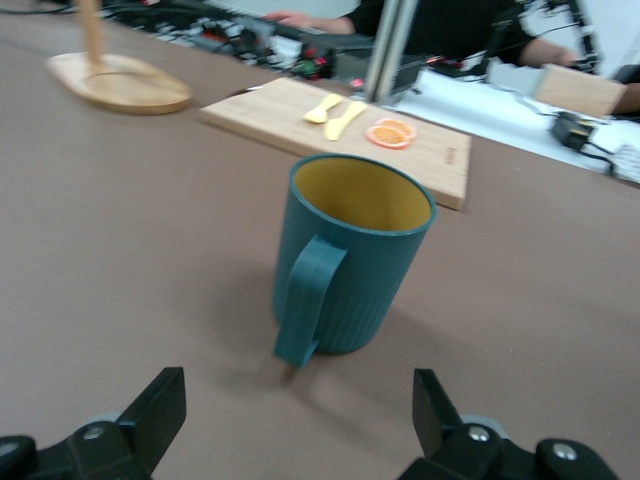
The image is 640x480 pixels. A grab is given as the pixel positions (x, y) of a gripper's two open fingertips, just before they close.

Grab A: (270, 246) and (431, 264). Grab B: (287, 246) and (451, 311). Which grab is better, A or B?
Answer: A

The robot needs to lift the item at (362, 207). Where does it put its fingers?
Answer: [[273, 215], [425, 261]]

